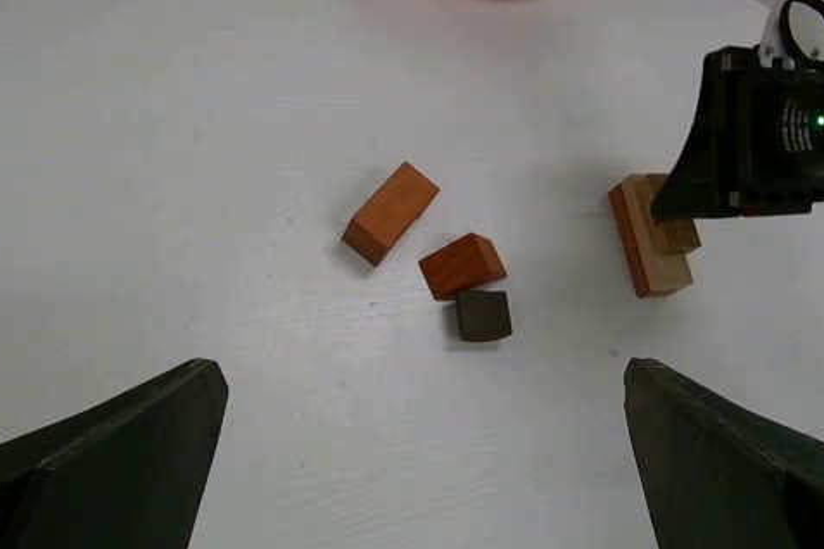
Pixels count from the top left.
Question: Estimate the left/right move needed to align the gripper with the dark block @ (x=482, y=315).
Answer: 2.9 cm right

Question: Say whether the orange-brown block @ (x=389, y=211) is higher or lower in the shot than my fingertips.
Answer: higher

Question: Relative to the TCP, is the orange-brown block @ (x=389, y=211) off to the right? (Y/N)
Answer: N

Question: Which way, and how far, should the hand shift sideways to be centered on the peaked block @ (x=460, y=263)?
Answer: 1.5 cm right

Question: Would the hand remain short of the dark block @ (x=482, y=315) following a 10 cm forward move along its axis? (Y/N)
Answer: Y

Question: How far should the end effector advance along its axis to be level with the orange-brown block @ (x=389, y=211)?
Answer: 22.2 cm

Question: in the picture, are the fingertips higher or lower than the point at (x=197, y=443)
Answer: higher

